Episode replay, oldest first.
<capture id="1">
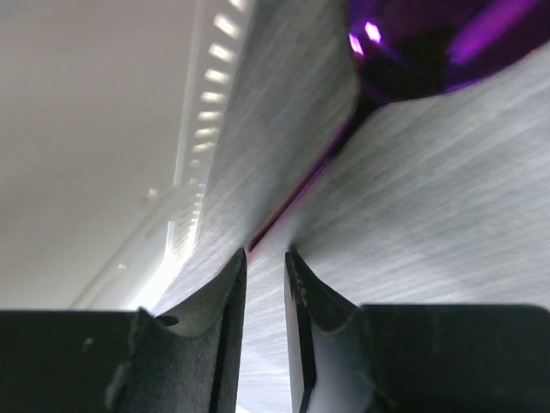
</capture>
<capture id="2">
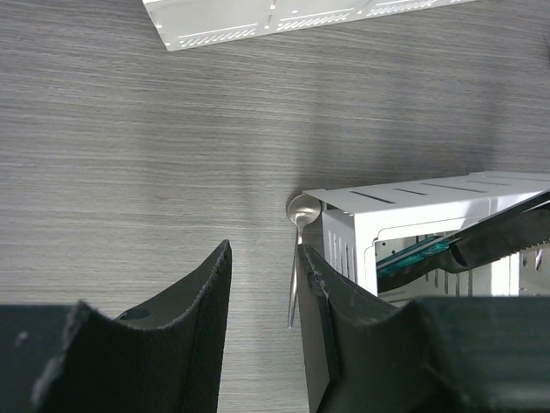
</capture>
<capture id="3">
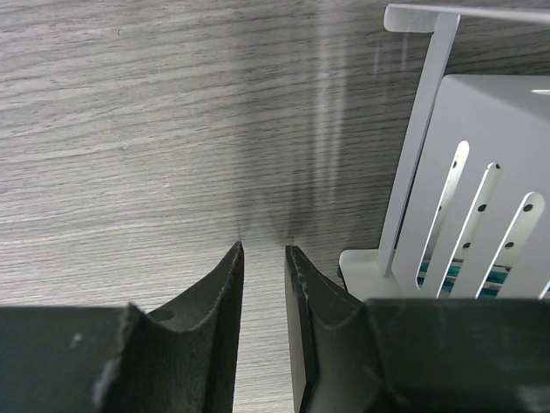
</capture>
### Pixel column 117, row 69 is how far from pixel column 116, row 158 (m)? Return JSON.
{"answer_m": 0.033}

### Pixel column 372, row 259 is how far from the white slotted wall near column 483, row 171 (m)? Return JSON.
{"answer_m": 0.086}

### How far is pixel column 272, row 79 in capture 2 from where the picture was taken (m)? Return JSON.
{"answer_m": 0.296}

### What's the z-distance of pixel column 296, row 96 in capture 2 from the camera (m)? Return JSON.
{"answer_m": 0.301}

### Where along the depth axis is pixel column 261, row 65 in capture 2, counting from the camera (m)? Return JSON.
{"answer_m": 0.293}

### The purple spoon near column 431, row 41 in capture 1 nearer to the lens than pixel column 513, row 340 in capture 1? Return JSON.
{"answer": false}

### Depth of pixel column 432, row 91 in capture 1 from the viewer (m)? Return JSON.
{"answer_m": 0.075}

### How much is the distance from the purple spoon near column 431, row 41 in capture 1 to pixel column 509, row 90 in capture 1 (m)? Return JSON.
{"answer_m": 0.019}

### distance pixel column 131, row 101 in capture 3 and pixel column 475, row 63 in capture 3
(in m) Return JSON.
{"answer_m": 0.122}

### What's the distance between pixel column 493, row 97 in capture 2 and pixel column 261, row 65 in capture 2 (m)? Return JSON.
{"answer_m": 0.226}

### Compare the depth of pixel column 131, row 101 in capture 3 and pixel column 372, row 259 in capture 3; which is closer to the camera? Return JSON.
{"answer": "pixel column 131, row 101 in capture 3"}

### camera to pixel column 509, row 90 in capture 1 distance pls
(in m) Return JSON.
{"answer_m": 0.070}

